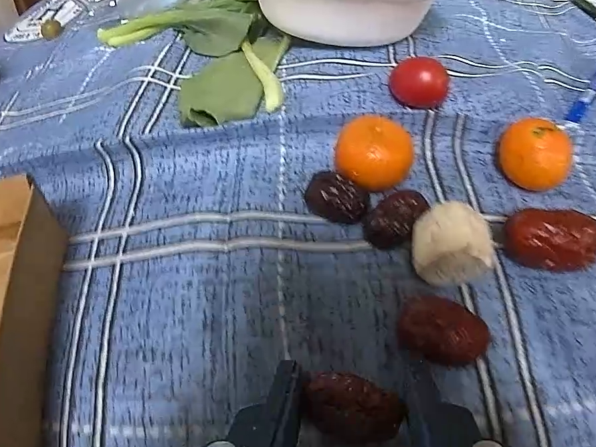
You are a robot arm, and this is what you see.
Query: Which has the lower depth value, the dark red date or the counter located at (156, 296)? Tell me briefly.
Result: The dark red date, I think.
